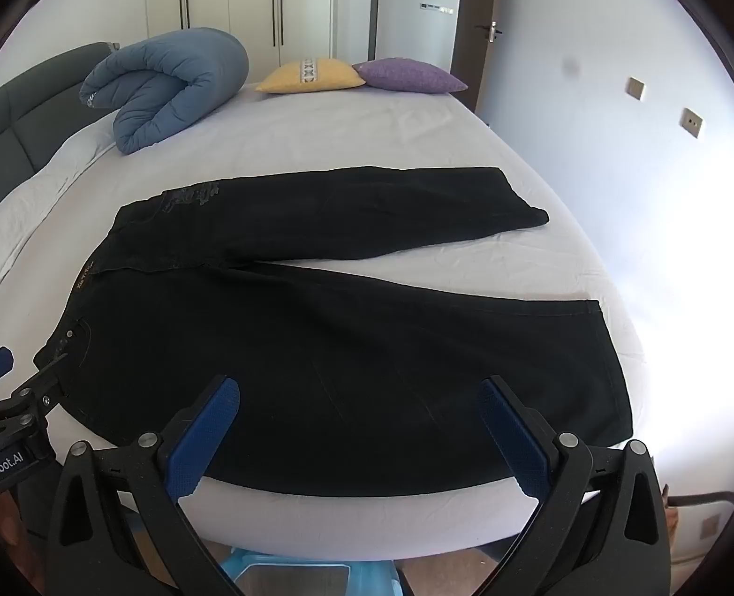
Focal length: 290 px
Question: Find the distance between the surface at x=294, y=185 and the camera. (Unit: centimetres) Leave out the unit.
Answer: 47.2

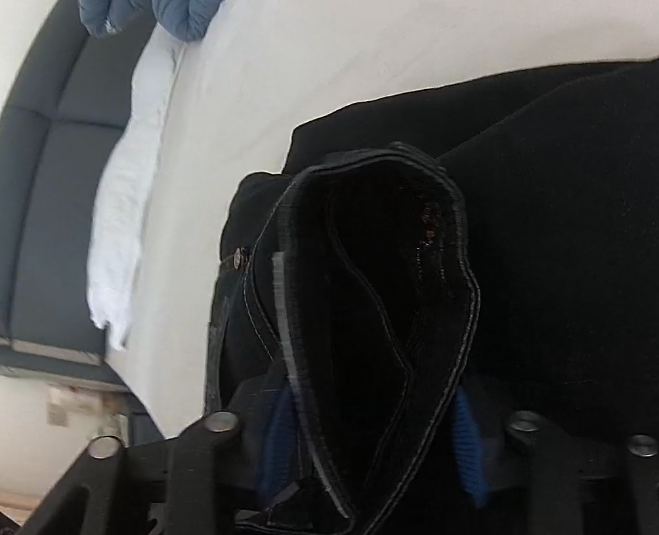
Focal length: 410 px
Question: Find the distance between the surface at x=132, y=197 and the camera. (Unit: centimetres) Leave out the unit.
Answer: 110.8

